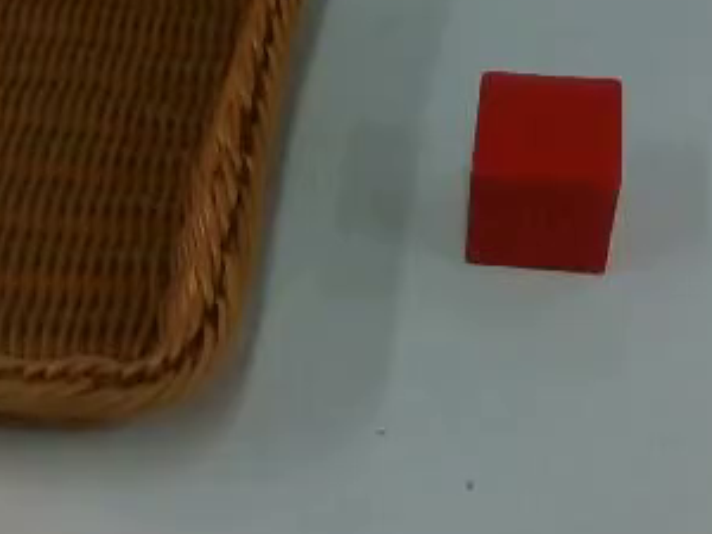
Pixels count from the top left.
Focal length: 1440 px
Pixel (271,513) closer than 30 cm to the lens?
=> no
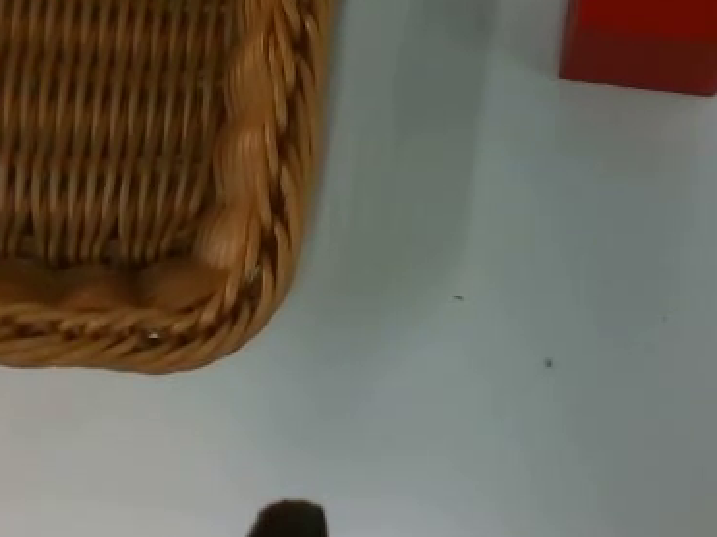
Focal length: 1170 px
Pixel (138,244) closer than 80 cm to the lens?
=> yes
